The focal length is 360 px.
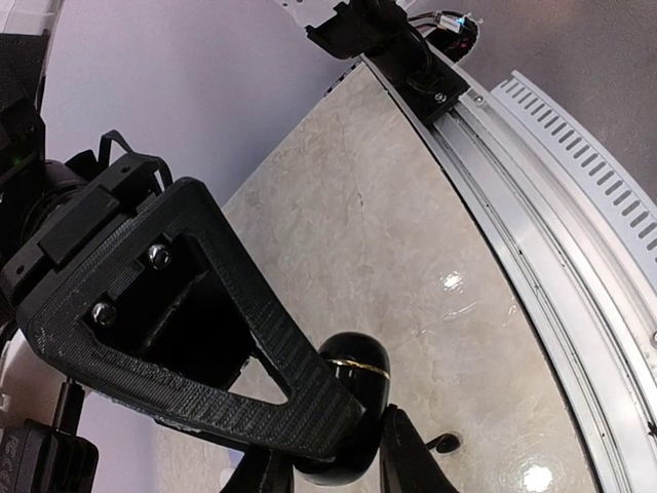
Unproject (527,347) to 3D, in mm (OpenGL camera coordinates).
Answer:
(144, -73, -231)

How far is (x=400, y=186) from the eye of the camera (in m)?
0.38

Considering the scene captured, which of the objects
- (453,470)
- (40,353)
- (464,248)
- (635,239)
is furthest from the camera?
(464,248)

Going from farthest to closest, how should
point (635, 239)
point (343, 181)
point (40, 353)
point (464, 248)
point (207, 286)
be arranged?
point (343, 181), point (464, 248), point (635, 239), point (207, 286), point (40, 353)

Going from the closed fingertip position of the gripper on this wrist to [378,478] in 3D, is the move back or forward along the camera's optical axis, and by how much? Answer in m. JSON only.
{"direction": "back", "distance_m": 0.031}

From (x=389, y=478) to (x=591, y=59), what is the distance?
0.37m

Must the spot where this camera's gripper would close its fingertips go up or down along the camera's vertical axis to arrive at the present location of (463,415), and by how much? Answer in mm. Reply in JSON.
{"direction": "down", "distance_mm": 78}

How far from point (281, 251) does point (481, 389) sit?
32.8 centimetres

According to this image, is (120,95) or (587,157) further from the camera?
(120,95)

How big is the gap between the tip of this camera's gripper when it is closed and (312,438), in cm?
2.1

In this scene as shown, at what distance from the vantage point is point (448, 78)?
36.4 cm

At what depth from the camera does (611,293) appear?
19.6cm

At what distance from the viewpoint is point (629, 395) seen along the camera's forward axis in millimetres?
163

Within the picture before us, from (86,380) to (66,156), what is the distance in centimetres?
75.3

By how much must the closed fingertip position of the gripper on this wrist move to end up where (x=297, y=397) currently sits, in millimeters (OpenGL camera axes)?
(-9, 16, 15)

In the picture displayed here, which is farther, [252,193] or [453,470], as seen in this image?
[252,193]

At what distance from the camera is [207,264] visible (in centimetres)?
9.6

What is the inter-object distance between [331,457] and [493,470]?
21.2cm

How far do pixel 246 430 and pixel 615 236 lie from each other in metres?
0.26

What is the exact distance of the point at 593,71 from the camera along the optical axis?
0.798 ft

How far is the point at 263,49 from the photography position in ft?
1.81

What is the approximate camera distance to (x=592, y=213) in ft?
0.73

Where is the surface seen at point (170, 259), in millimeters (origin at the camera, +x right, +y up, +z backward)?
(-43, -3, -91)

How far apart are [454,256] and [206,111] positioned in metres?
0.53

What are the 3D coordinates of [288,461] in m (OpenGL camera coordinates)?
(-0.009, -0.049, -0.072)

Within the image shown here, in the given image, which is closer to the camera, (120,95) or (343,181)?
(343,181)

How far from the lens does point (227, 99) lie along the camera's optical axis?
60.9cm
